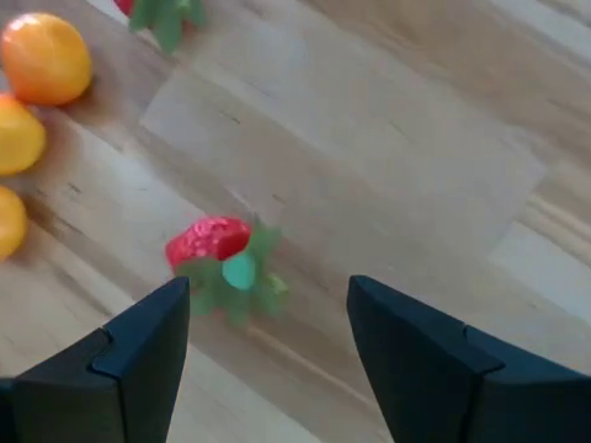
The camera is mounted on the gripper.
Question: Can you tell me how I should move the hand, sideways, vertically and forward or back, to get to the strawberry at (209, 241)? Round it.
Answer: Left 0.02 meters / up 0.00 meters / forward 0.03 meters.

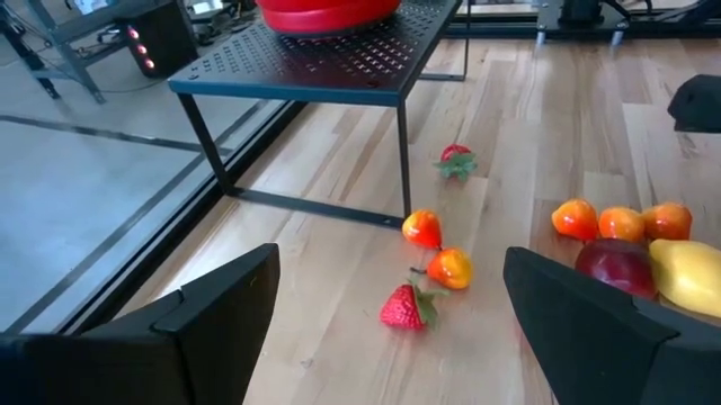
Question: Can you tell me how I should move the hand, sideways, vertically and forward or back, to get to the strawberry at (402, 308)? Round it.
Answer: Right 0.02 meters / down 0.10 meters / forward 0.12 meters.

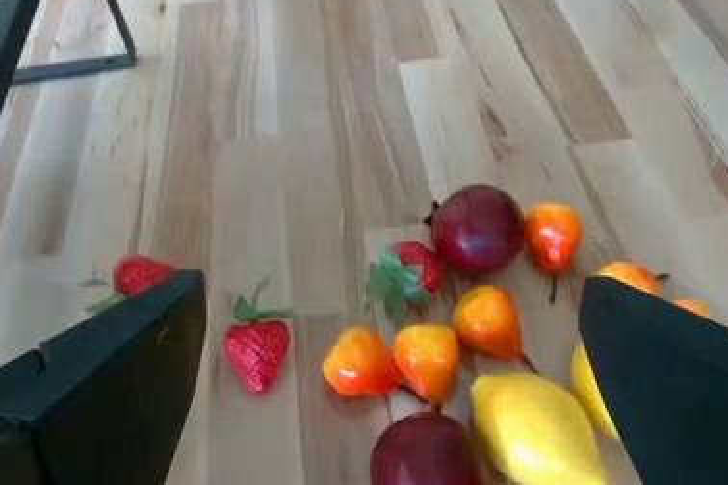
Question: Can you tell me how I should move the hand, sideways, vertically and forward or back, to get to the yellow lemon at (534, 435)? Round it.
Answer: Right 0.07 meters / down 0.12 meters / forward 0.11 meters.

